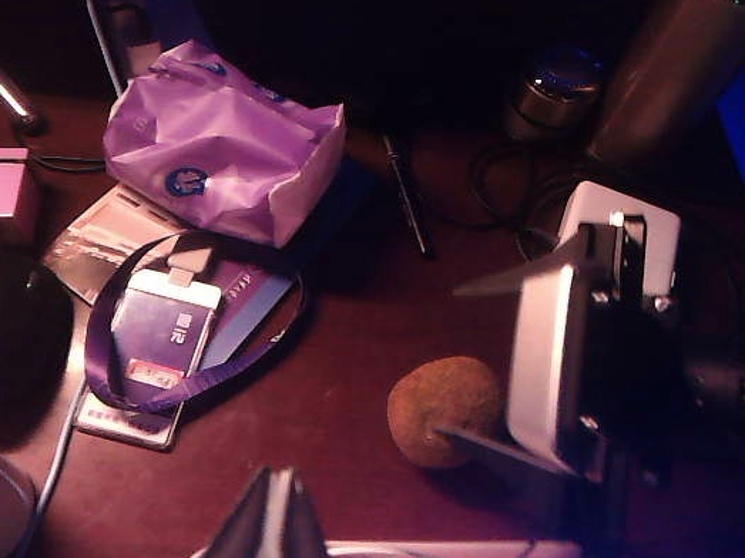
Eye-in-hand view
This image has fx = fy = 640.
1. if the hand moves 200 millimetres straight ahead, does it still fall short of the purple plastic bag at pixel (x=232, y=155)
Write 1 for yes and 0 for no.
1
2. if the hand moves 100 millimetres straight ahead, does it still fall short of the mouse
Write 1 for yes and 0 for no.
1
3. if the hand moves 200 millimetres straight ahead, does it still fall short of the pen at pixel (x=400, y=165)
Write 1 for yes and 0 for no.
1
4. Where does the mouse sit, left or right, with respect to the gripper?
Left.
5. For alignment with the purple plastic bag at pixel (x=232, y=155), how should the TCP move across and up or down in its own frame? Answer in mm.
Left: 62 millimetres, then down: 81 millimetres.
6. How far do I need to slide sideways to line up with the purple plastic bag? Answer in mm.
Left: 62 millimetres.
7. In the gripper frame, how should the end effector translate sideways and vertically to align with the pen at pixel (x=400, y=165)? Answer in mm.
Right: 53 millimetres, then down: 131 millimetres.
